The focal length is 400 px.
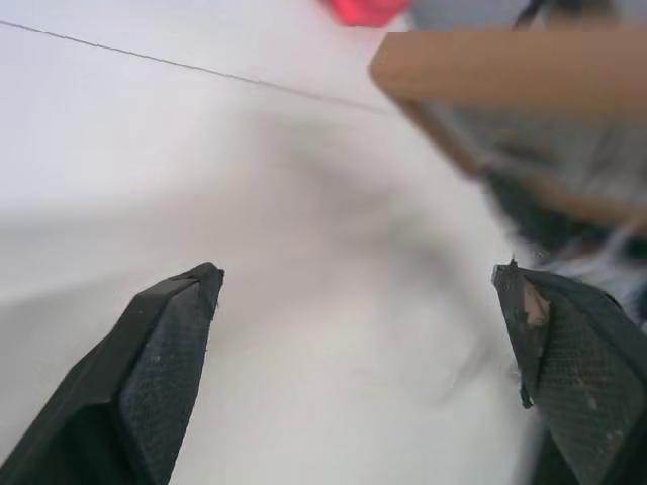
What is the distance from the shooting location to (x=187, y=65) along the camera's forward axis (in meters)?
0.236

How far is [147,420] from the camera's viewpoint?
2.46 inches

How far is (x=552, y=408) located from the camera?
75mm

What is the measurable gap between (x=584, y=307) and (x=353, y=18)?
17.40 inches

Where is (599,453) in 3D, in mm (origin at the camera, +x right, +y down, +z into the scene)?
(44, 34, 63)

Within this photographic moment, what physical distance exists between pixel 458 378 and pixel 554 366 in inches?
11.44

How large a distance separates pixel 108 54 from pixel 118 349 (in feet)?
0.633

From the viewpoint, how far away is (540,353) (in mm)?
78

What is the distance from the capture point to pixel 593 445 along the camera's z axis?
0.211 ft

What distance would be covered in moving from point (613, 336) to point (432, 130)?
0.466ft

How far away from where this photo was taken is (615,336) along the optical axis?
0.205ft

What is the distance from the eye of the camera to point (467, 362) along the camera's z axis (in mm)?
361

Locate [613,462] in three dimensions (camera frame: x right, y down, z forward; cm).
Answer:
(4.5, 3.4, 6.1)

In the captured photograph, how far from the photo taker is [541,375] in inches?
3.08

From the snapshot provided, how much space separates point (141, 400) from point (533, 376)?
0.241ft

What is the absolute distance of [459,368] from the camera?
1.140ft

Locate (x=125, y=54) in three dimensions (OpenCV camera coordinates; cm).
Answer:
(-10.4, -10.0, 20.7)

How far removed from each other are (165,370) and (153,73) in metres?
0.197
